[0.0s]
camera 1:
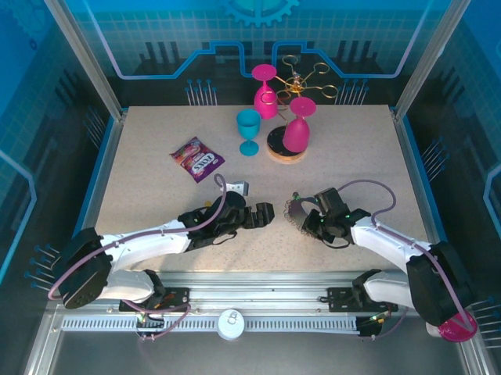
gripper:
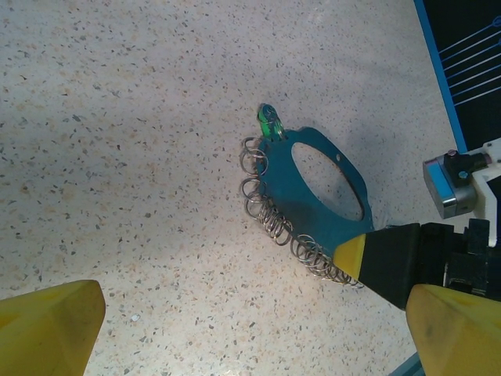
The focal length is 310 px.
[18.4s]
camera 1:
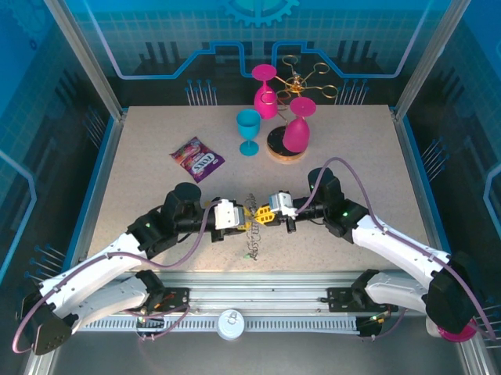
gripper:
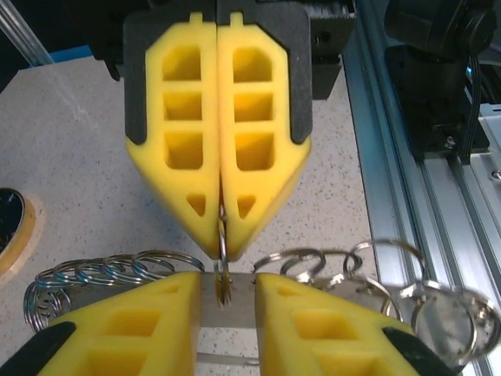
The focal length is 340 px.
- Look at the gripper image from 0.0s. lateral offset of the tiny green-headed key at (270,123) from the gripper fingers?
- Right 1.3 cm.
